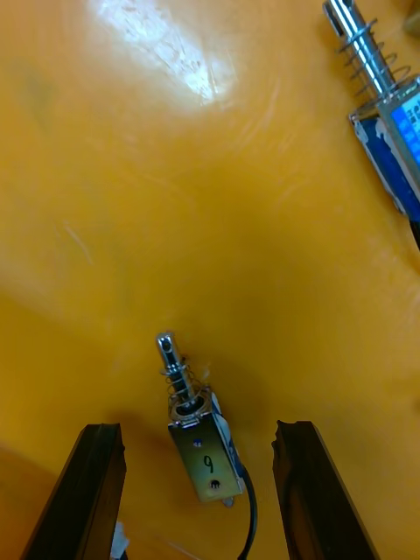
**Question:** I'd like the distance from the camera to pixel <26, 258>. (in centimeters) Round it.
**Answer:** 10 cm

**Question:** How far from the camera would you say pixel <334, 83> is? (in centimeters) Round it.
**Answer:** 8 cm

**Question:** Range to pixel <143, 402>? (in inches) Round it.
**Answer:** 4 in

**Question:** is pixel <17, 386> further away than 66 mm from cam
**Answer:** yes

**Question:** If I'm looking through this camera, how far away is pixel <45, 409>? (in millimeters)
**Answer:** 108 mm

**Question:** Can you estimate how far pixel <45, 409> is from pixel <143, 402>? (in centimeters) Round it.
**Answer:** 3 cm

